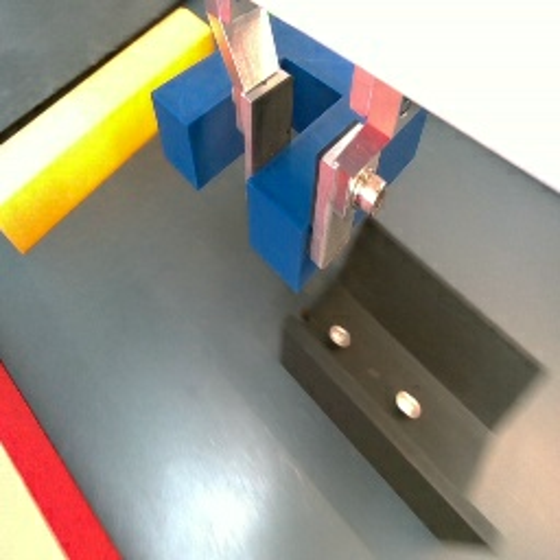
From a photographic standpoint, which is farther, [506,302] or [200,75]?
[506,302]

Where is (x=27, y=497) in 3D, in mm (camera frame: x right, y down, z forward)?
(-105, 69, 145)

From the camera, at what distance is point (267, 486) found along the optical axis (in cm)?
19.7

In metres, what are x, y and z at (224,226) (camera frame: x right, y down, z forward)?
(-0.037, -0.032, 0.261)

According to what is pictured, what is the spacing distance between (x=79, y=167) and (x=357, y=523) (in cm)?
26.1

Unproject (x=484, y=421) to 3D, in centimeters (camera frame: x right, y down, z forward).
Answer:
(12.6, 6.2, 20.3)

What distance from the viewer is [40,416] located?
20.9 cm

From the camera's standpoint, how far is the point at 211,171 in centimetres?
19.0

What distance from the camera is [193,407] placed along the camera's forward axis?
0.212m

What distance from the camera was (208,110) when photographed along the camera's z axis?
172 millimetres

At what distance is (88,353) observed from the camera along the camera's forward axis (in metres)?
0.224

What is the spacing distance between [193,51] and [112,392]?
0.212m

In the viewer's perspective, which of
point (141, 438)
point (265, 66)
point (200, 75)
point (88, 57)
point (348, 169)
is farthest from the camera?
point (88, 57)

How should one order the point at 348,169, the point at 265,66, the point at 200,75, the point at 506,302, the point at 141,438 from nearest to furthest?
the point at 348,169
the point at 265,66
the point at 200,75
the point at 141,438
the point at 506,302

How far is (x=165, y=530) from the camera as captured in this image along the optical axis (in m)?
0.188

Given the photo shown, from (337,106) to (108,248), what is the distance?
0.594ft

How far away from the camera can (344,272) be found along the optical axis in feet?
0.763

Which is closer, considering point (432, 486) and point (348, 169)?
point (348, 169)

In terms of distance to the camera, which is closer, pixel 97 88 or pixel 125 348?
pixel 125 348

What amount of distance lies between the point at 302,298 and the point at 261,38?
139mm

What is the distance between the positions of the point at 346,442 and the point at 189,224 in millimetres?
161

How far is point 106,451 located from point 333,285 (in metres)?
0.163

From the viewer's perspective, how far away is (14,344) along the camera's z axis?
0.740 ft
